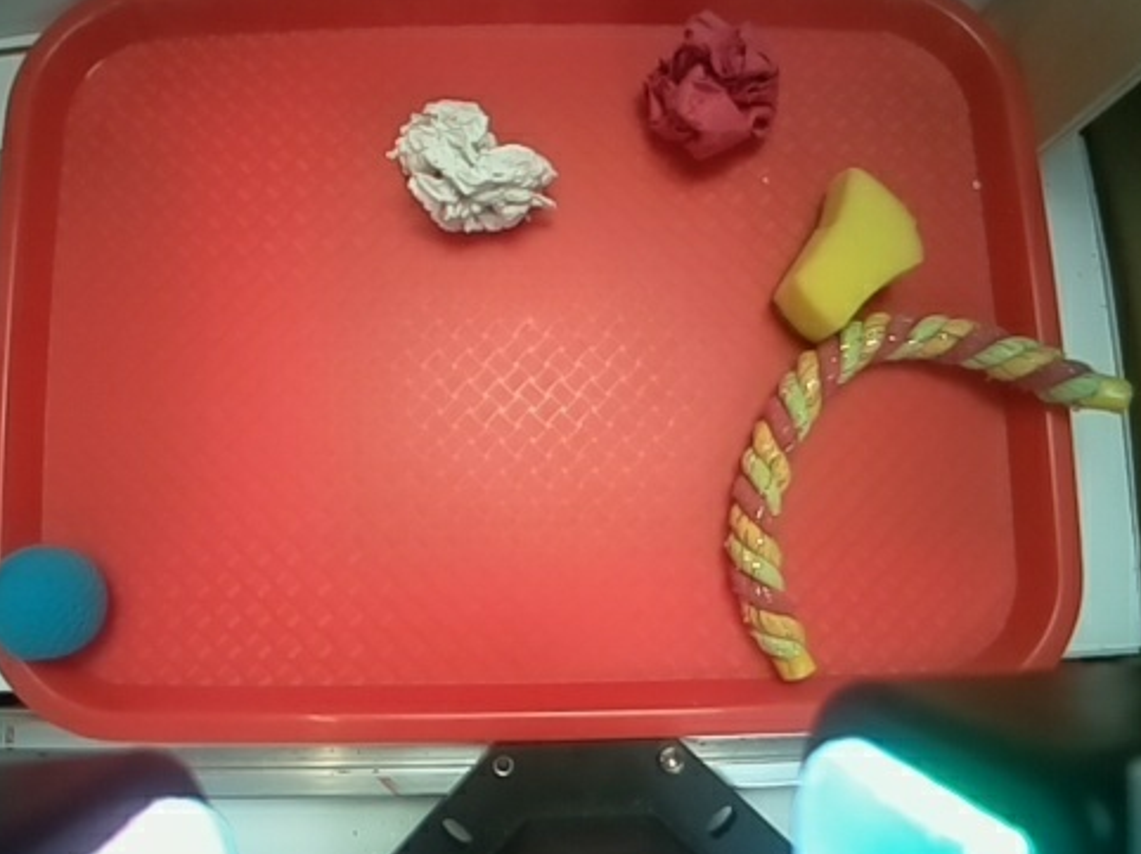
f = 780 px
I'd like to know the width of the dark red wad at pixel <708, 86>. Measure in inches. I'd estimate 1.9 inches.
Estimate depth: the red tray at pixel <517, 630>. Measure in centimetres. 28.7 centimetres.
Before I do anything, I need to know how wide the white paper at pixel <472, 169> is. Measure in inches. It measures about 1.5 inches.
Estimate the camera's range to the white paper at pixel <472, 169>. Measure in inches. The camera is 11.2 inches from the white paper at pixel <472, 169>.
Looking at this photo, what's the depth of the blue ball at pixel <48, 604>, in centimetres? Roughly 26.4 centimetres.
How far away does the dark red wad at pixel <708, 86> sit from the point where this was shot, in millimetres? The dark red wad at pixel <708, 86> sits about 274 millimetres away.
